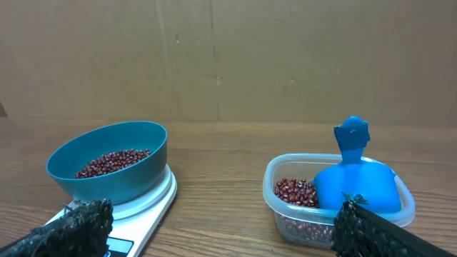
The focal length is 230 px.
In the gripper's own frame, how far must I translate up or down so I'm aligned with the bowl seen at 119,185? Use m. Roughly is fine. For the arm to point straight at the bowl seen at 119,185, its up/down shift in the gripper's frame is 0.12 metres down.
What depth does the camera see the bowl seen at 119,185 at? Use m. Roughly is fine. The bowl seen at 119,185 sits about 0.29 metres away.
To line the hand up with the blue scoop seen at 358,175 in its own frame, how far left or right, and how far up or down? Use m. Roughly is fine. In gripper coordinates, pointing the fingers straight at the blue scoop seen at 358,175 calls for a shift of 0.14 metres to the right and 0.07 metres down.
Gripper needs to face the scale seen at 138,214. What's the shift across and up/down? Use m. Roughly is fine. Move 0.12 metres to the left and 0.17 metres down to align with the scale seen at 138,214.
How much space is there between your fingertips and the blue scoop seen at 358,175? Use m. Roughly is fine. Looks like 0.20 metres.
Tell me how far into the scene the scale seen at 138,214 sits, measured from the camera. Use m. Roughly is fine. Roughly 0.32 metres.
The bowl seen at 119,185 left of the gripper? yes
